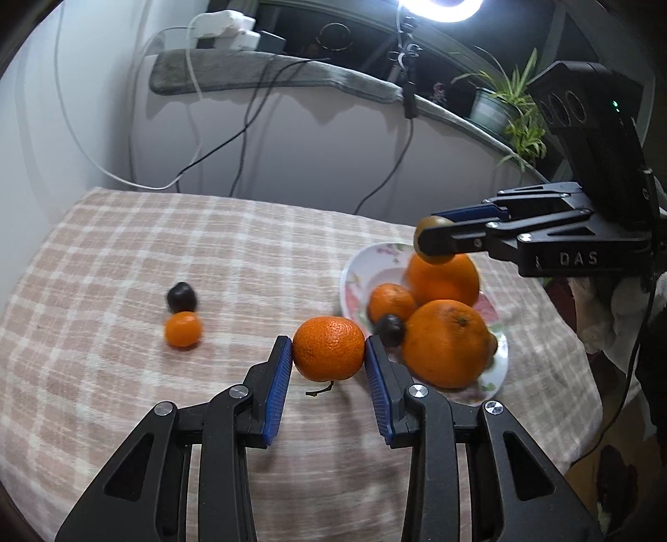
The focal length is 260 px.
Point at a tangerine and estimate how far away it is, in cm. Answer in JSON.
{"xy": [328, 348], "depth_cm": 11.0}
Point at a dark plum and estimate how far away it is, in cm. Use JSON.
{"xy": [182, 295], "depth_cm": 16.7}
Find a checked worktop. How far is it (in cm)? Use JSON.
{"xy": [125, 259], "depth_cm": 18.6}
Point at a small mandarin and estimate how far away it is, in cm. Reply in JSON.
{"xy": [182, 330], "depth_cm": 15.0}
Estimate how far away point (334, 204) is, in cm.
50.9
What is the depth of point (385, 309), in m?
0.195
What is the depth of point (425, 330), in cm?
16.6
